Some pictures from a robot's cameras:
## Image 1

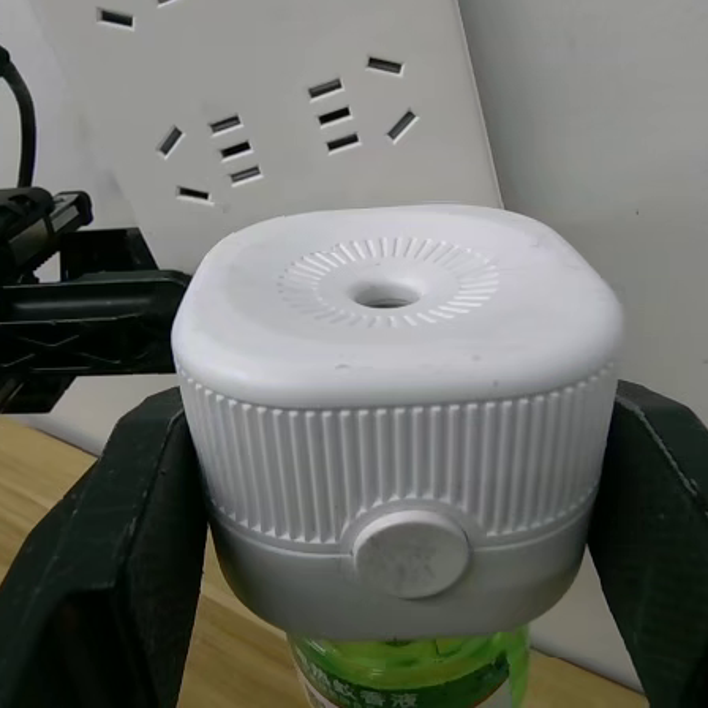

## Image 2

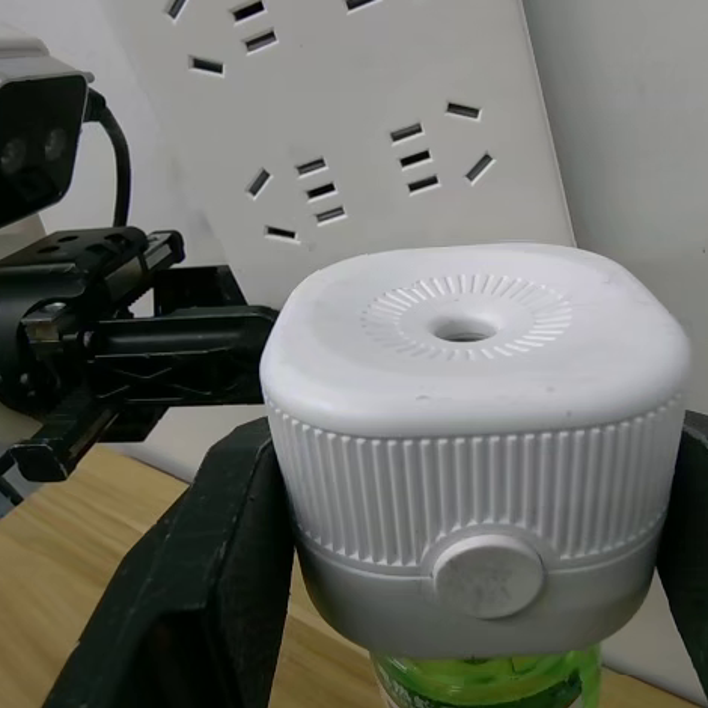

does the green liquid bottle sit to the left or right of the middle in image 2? Right
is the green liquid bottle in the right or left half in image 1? Right
